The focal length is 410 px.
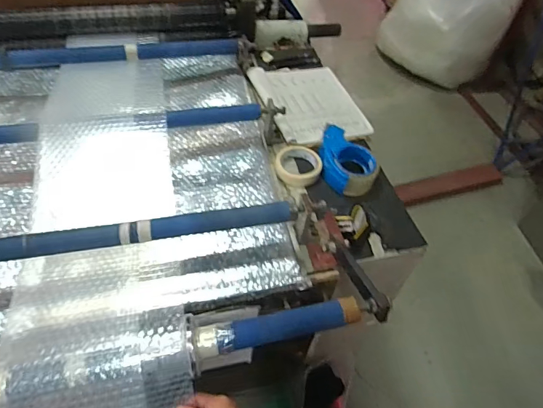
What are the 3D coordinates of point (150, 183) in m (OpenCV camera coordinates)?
(-0.215, -0.038, 0.709)

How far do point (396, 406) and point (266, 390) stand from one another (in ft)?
1.63

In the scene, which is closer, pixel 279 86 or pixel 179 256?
pixel 179 256

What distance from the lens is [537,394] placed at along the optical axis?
4.624ft

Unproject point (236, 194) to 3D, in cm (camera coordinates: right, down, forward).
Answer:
(-7.0, -2.1, 79.0)

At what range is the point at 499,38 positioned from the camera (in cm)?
212.1

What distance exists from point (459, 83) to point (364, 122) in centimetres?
164.8

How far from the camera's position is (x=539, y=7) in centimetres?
192.7

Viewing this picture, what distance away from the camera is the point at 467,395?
5.411ft

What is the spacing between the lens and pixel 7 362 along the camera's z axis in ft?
1.60

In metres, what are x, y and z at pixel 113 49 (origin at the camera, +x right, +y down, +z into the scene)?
(-0.379, -0.369, 0.937)

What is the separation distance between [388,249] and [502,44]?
1.92 metres

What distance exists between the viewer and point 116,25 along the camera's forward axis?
100.0cm

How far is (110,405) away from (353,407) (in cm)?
108.0

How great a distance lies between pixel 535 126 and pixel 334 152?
1879 millimetres

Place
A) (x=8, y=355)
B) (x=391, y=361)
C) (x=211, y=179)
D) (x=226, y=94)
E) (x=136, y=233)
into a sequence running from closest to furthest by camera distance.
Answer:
1. (x=8, y=355)
2. (x=136, y=233)
3. (x=211, y=179)
4. (x=226, y=94)
5. (x=391, y=361)

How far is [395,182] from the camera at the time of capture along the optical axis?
208.7cm

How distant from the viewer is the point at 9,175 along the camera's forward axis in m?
0.80

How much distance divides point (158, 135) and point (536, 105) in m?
2.28

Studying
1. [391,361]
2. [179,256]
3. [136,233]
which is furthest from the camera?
[391,361]

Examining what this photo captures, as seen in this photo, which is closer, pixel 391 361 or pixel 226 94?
pixel 226 94

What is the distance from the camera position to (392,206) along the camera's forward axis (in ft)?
2.60

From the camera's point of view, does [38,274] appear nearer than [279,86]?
Yes
